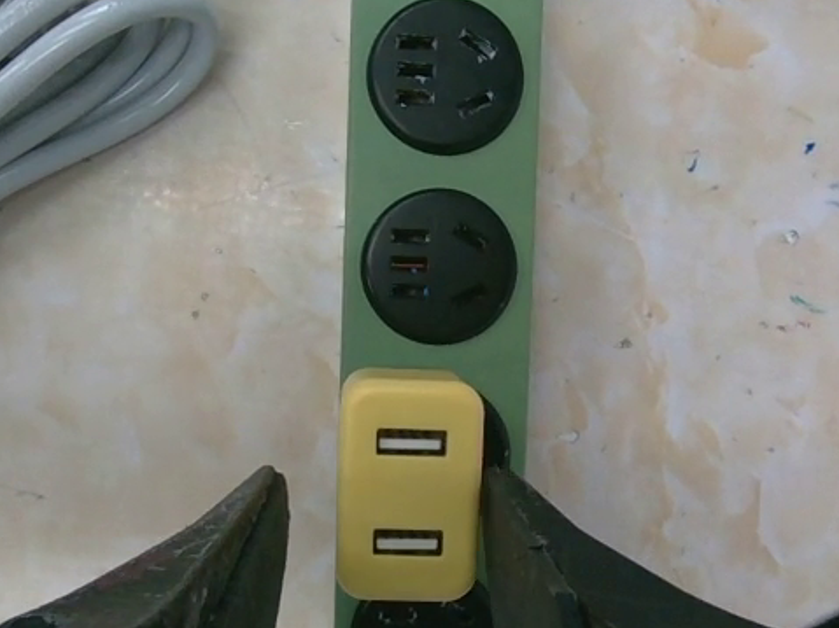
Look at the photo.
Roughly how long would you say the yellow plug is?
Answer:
about 4 cm
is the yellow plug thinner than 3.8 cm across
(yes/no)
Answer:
yes
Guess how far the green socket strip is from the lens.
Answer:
about 18 cm
